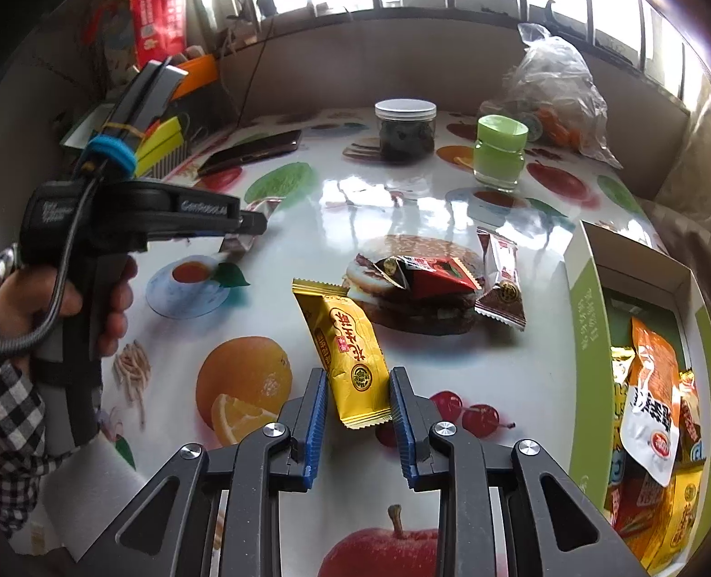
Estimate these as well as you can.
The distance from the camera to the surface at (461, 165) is 27.4 centimetres.
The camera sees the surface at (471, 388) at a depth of 12.8 centimetres.
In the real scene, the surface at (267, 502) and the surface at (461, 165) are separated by 32.5 centimetres, point to point.
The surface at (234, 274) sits 20.2 centimetres from the camera.
